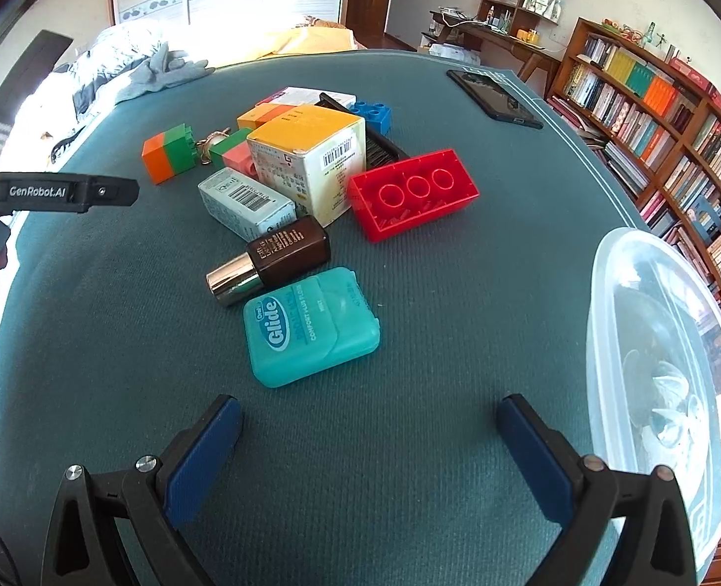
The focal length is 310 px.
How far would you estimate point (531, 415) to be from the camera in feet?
0.240

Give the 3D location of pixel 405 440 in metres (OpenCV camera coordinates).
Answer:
(0.013, 0.043, 0.082)

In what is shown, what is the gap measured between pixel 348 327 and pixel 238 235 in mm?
71

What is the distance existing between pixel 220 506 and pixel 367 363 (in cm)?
6.6

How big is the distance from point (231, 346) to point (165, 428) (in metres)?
0.038

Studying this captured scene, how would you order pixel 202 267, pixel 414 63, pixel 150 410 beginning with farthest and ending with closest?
pixel 414 63, pixel 202 267, pixel 150 410

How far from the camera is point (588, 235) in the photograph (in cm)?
14.5

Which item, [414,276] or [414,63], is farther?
[414,63]

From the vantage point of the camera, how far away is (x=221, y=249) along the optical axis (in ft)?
0.398

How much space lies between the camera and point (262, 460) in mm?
76

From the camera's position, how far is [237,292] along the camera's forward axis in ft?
0.345

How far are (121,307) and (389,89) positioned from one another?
10.67 inches

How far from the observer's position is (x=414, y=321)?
105 millimetres

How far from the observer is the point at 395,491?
2.88 inches

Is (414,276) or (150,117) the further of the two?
(150,117)

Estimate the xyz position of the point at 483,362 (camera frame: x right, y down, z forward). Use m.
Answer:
(0.042, 0.024, 0.097)

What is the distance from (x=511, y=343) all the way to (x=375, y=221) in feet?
0.232

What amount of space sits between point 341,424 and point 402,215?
8.8cm

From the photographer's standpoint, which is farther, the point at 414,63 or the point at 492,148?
the point at 414,63

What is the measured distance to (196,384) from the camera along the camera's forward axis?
8.8 cm

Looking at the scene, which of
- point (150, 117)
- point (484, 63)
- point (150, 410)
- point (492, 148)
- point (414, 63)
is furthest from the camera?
point (484, 63)

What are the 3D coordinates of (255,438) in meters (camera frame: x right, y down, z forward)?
(-0.032, 0.043, 0.080)

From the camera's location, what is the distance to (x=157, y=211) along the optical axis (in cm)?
13.7
